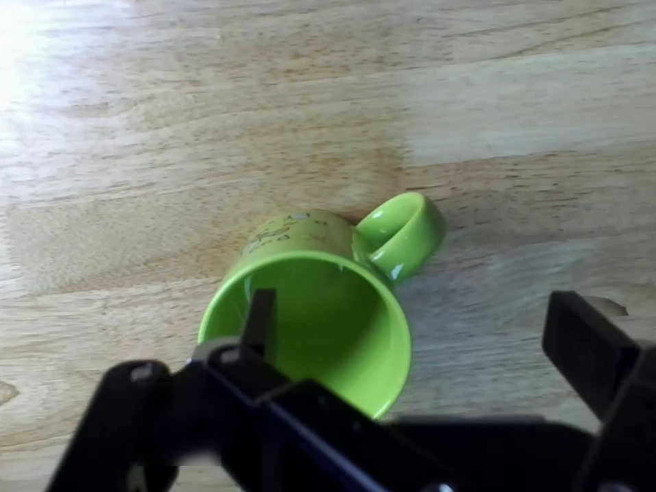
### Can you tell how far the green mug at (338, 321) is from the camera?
about 294 mm

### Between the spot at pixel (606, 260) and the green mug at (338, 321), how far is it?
about 159 mm

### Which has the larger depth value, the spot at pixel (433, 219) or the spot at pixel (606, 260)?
the spot at pixel (606, 260)

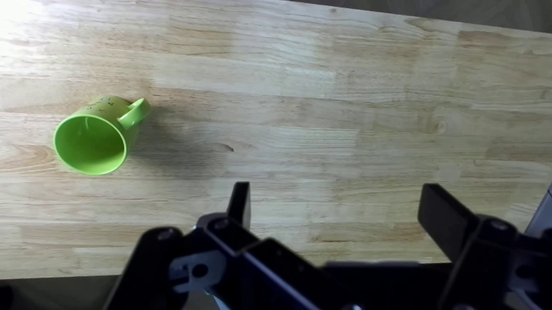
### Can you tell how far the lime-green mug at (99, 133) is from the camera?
about 490 mm

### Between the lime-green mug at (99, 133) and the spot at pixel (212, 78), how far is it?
about 196 mm

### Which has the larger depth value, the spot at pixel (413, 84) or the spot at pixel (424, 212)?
the spot at pixel (413, 84)

